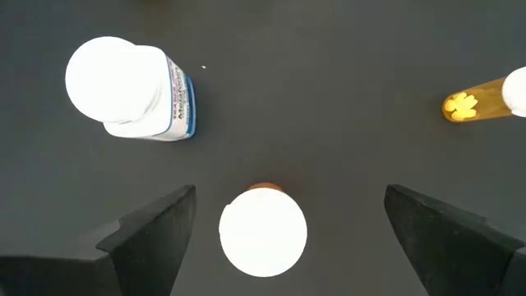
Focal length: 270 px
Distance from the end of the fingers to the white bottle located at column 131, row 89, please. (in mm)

84mm.

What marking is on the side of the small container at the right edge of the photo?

A yellow flower-like shape

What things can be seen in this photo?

Three capped bottles, gripper fingers and a dark surface

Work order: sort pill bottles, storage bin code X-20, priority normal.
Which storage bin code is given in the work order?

The storage bin code is X-20.

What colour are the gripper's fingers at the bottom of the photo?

The gripper's fingers are black.

